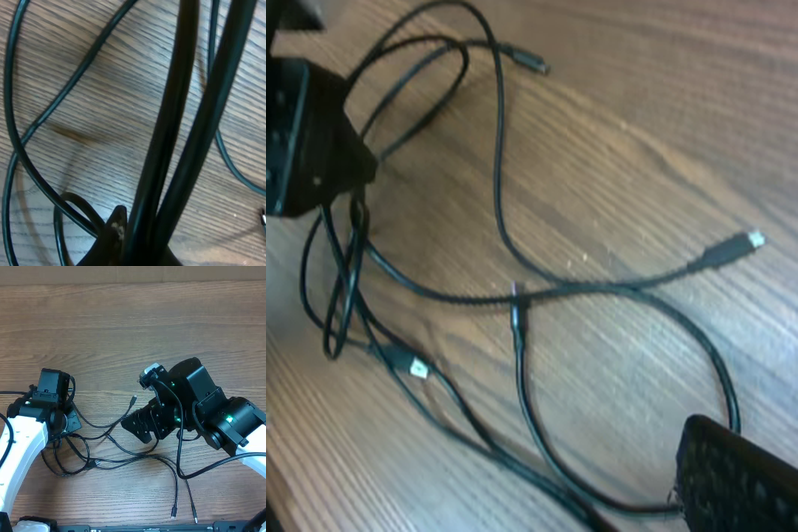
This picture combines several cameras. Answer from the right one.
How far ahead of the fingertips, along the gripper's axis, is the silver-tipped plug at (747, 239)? 17.6 centimeters
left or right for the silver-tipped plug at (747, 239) right
